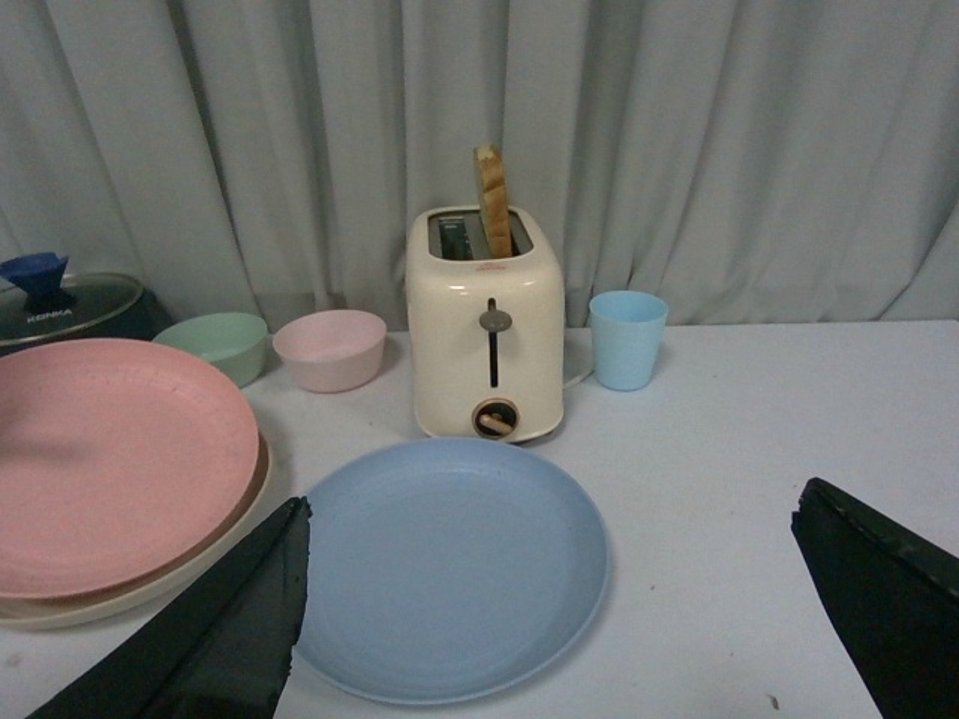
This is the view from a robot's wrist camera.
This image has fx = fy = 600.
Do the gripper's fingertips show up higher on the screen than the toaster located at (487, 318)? No.
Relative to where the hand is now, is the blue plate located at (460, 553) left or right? From what I can see, left.
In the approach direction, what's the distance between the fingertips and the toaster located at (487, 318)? Approx. 33.1 cm.
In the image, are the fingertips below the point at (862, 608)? No.
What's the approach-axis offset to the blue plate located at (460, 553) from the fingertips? Around 22.3 cm forward.
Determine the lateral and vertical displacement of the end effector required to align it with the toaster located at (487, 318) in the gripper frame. Move 0.4 cm left and 12.3 cm down.
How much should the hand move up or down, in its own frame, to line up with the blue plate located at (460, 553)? You'd move 25.6 cm down.
